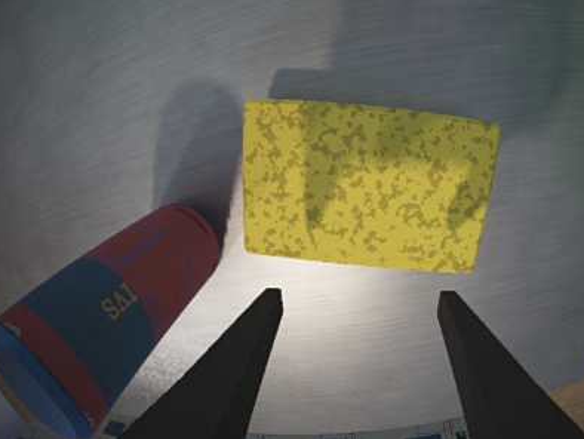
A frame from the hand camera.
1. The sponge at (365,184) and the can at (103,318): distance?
11.6 cm
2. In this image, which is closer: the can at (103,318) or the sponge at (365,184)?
the can
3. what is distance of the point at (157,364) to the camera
25.5 cm
